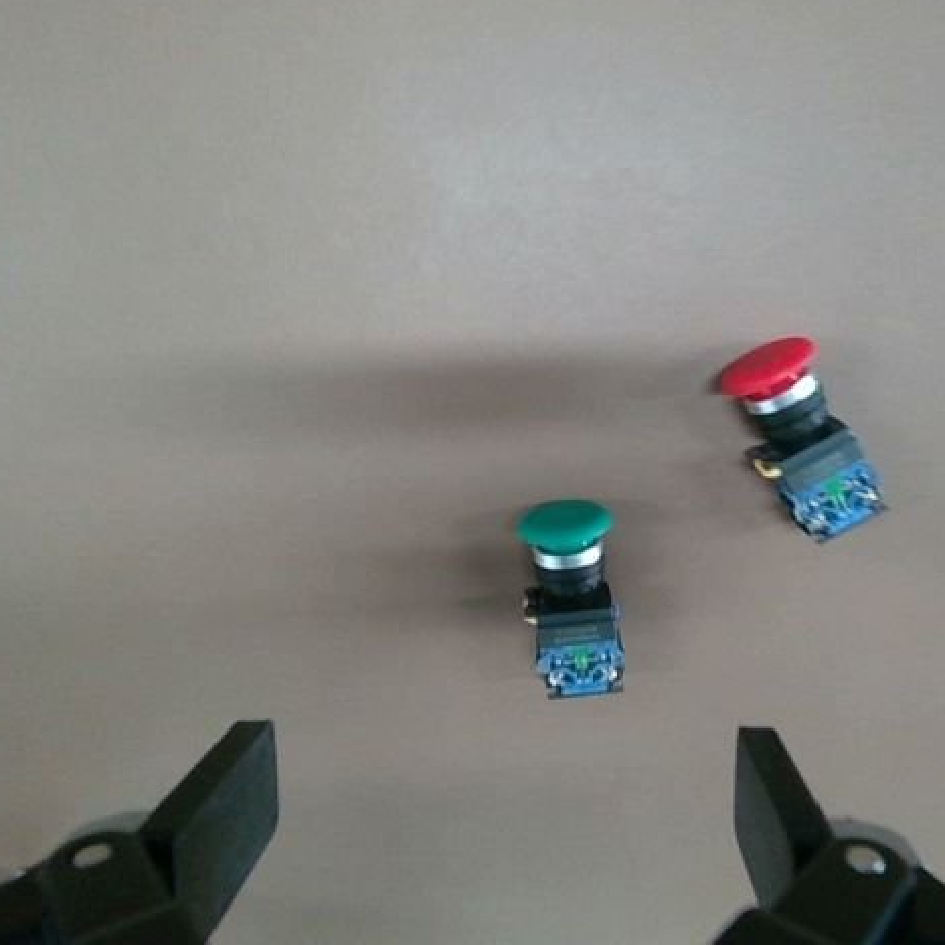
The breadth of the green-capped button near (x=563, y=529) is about 3.8 cm.
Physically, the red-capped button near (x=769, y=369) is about 3.8 cm in length.
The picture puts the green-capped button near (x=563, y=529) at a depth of 32.1 cm.
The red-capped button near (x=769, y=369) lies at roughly 30.3 cm from the camera.
